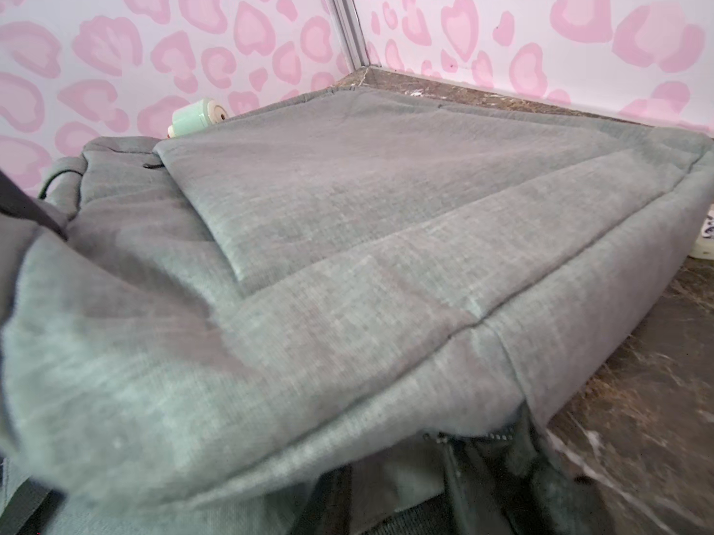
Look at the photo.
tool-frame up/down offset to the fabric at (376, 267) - up: 49 mm
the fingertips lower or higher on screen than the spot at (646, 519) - higher
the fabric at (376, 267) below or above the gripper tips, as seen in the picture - above
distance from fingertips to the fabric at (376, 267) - 54 mm
